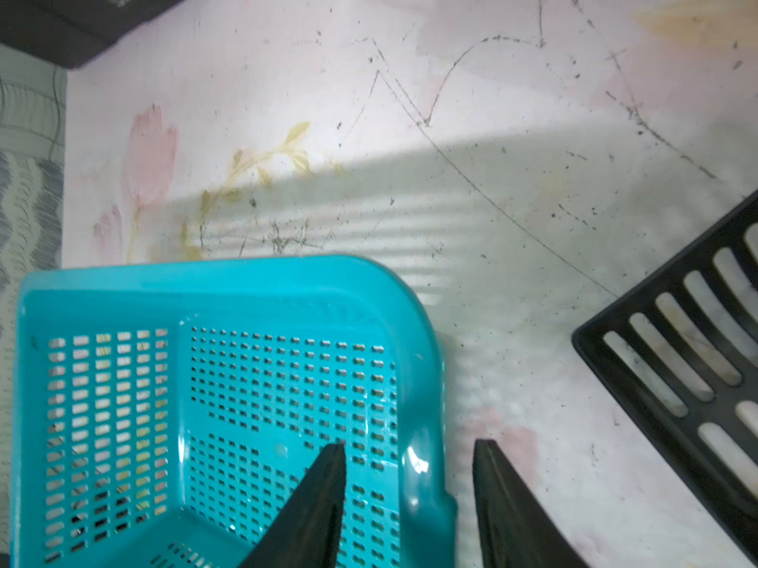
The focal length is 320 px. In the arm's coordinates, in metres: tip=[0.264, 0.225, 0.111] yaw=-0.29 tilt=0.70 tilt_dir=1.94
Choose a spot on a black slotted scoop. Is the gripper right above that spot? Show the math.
Black slotted scoop: pixel (743, 344)
Spot straight below the gripper: (408, 459)
Error right in the picture: about 0.106 m
Error up in the picture: about 0.029 m
Picture right, in the arm's axes = (cos(yaw), sin(yaw)) = (cos(-0.29), sin(-0.29)) = (0.958, -0.286)
Picture up, in the arm's axes = (-sin(yaw), cos(yaw)) = (0.286, 0.958)
Move = error right * picture right + error up * picture up = 0.106 * (0.958, -0.286) + 0.029 * (0.286, 0.958) = (0.110, -0.003) m
Target = tip + move = (0.264, 0.225) + (0.110, -0.003) = (0.374, 0.222) m
Length of the move = sqrt(0.110^2 + (-0.003)^2) = 0.110 m
Lined up (within 0.02 m)? 0.110 >= 0.02, so no
